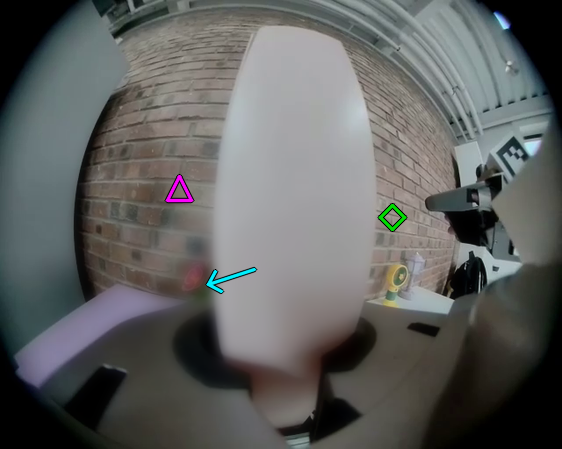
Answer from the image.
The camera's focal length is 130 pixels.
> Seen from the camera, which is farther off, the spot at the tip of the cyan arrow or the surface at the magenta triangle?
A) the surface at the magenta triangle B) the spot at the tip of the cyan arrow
A
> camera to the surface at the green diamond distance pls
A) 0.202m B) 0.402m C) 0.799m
B
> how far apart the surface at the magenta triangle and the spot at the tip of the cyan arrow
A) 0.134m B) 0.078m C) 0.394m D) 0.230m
D
